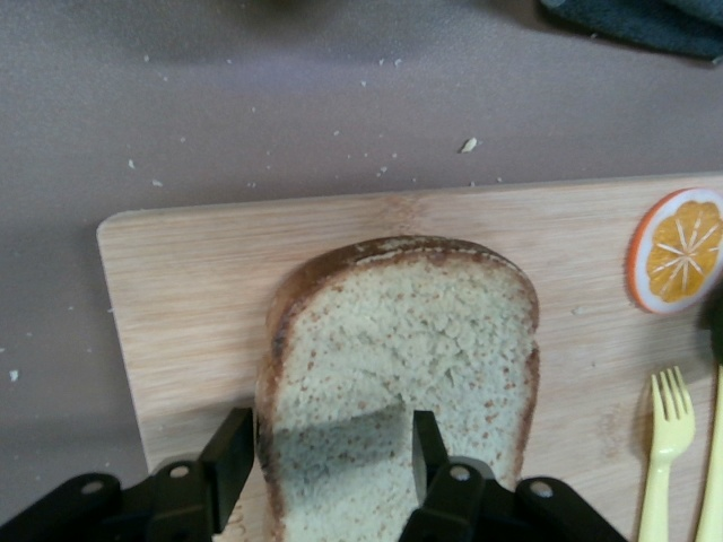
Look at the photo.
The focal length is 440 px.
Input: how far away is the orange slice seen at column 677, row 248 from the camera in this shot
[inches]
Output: about 7.6 in
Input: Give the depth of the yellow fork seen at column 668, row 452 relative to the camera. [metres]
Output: about 0.224 m
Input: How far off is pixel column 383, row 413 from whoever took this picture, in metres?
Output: about 0.152 m
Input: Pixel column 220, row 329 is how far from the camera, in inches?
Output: about 5.9 in
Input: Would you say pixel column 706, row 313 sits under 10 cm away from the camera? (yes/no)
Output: no
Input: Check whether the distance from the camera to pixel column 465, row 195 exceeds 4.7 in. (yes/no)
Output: yes
